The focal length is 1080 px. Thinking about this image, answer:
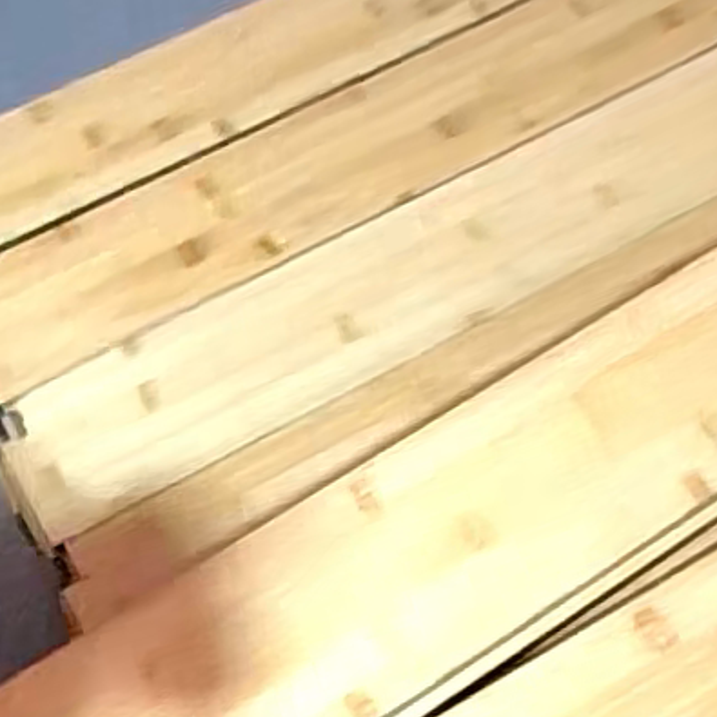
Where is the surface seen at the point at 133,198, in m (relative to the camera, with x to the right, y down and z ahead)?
(-0.174, -0.122, 0.844)

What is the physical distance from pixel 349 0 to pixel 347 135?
0.462 feet

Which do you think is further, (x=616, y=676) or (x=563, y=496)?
(x=563, y=496)

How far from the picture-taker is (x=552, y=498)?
1.818ft

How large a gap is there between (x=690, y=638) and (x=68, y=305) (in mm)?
490

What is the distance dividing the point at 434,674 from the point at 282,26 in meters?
0.60

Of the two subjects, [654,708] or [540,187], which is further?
[540,187]

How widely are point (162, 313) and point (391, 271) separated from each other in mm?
168

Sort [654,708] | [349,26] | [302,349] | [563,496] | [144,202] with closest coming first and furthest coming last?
[654,708], [563,496], [302,349], [144,202], [349,26]

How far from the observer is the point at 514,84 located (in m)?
0.89

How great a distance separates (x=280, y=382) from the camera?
29.44 inches

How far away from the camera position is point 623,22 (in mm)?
939

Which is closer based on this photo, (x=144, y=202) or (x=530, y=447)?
(x=530, y=447)

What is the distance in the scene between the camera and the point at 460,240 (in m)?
0.82

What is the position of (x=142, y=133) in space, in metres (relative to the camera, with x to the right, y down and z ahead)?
(-0.173, -0.177, 0.877)

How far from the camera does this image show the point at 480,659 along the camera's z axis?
20.26 inches

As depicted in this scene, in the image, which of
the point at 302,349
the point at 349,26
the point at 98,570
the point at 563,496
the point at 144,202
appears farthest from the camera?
the point at 349,26

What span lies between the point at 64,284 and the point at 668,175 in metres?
0.46

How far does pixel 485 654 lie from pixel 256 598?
0.375 ft

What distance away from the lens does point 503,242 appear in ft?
2.67

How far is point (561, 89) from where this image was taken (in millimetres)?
897

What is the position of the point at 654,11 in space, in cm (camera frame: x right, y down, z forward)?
(23.9, -27.8, 94.4)

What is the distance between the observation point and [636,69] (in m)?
0.91
